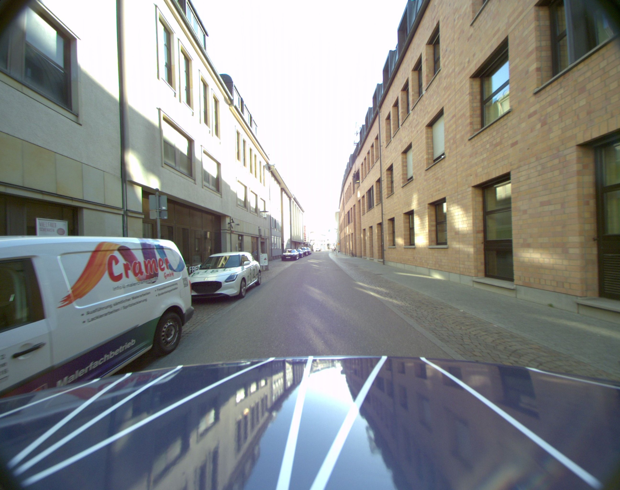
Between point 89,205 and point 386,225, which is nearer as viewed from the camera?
point 89,205

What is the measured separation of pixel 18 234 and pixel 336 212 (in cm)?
7354

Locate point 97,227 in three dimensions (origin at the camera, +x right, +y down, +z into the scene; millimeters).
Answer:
(-5964, -563, 6077)

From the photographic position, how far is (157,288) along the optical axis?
327cm

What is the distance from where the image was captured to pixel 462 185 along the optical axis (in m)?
7.98

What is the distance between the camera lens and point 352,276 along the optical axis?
1220 cm

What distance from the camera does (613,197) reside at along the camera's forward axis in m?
4.20

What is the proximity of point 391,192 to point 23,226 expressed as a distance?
1725cm

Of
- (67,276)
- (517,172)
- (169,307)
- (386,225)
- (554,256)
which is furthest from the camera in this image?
(386,225)

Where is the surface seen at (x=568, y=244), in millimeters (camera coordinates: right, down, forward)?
(5498, -62, 4651)

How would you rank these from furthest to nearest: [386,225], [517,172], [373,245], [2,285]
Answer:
[373,245]
[386,225]
[517,172]
[2,285]

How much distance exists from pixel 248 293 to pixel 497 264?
887 centimetres

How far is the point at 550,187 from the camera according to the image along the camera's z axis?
498 cm

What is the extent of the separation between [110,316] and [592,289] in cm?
827

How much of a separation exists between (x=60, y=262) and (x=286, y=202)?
38.1m

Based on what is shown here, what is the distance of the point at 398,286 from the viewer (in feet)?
29.8

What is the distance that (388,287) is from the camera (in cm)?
901

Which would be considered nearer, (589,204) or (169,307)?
(169,307)

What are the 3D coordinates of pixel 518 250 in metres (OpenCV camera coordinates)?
(5.54, 0.08, 5.81)

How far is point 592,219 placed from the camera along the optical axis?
444 cm

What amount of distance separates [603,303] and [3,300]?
28.7ft

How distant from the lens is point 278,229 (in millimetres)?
31194

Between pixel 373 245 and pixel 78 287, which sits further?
pixel 373 245
